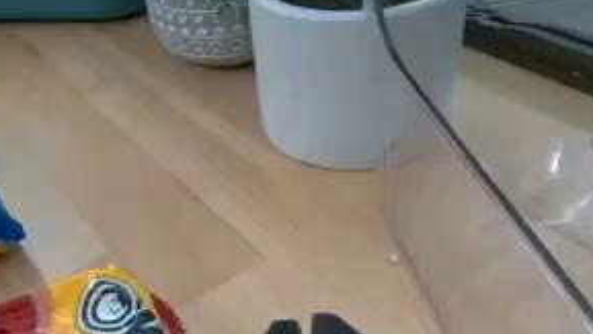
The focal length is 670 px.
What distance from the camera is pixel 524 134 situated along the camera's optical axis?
32.6 centimetres

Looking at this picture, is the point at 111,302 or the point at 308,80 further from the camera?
the point at 308,80

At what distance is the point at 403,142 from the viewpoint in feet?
1.005

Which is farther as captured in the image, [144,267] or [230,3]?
[230,3]

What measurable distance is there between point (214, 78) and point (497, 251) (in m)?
0.196

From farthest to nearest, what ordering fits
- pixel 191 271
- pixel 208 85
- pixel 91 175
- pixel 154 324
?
pixel 208 85 > pixel 91 175 > pixel 191 271 > pixel 154 324

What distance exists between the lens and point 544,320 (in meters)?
0.231

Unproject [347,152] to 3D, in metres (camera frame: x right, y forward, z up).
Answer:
(0.022, 0.306, 0.006)

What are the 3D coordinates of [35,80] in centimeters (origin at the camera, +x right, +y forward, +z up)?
(-15.8, 40.1, 5.2)

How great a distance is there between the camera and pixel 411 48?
28.2 centimetres

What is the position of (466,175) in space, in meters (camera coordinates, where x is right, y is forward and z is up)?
(0.073, 0.301, -0.004)

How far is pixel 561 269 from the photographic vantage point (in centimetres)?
24.8

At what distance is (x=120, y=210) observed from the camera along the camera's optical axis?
29.3 centimetres

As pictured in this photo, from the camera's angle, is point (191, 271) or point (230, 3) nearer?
point (191, 271)

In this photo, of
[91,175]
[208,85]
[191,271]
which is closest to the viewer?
[191,271]

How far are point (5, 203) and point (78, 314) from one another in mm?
127

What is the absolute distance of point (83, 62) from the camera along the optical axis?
0.418 metres

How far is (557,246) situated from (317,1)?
0.142m

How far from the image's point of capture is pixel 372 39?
0.283 meters

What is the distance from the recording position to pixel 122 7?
0.461 meters

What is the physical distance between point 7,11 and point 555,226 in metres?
0.390

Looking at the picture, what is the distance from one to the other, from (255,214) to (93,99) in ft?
0.477

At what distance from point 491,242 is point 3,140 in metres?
0.248
